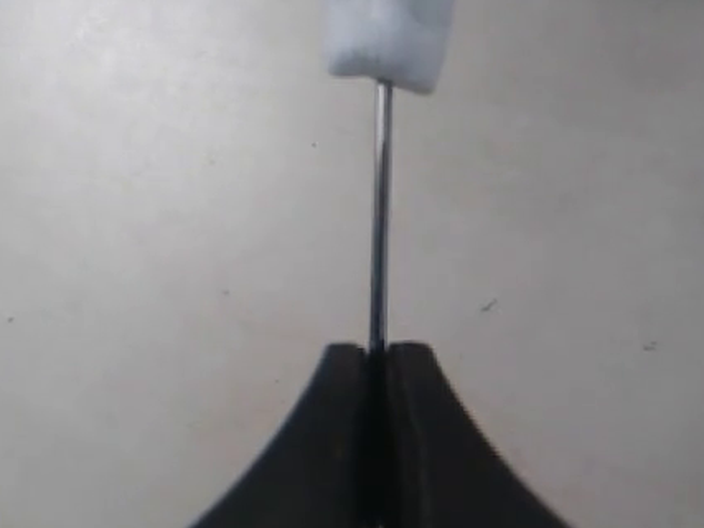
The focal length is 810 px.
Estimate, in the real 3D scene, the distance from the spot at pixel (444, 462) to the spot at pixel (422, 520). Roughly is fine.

It's about 1 cm.

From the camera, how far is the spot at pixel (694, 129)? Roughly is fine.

That's 19 cm.

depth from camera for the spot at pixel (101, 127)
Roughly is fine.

26 cm or so.

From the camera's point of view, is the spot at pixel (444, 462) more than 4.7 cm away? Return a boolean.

True

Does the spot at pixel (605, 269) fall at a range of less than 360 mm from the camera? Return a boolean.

True

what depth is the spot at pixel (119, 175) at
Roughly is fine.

25 cm, roughly.

